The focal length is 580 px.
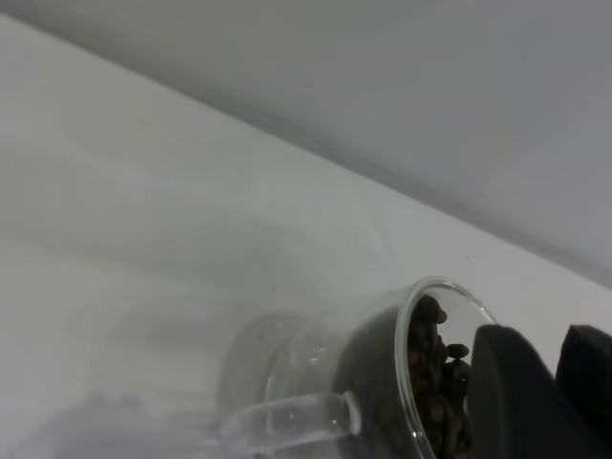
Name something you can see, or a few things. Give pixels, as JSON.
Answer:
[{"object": "glass cup", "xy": [382, 382]}]

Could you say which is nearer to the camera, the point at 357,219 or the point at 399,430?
the point at 399,430

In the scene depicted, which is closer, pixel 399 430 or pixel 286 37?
pixel 399 430

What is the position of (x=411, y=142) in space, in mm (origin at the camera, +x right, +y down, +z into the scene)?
(62, -59, 367)

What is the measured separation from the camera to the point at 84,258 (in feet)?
0.68

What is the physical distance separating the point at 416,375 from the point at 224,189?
12.8 cm

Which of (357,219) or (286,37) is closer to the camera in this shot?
(286,37)

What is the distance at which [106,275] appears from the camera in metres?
0.21

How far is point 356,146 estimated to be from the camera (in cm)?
36.1

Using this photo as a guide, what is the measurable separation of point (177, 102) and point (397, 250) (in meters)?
0.16

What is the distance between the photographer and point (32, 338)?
0.18 m

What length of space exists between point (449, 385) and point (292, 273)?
10.3 centimetres

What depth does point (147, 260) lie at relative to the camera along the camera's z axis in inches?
8.84

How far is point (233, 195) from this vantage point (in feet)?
0.89

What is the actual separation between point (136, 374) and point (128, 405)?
0.01 m

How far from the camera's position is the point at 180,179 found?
25.3 cm

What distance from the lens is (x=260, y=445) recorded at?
22.0 cm

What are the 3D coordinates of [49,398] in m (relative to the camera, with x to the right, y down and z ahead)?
(-0.080, 0.049, 0.179)
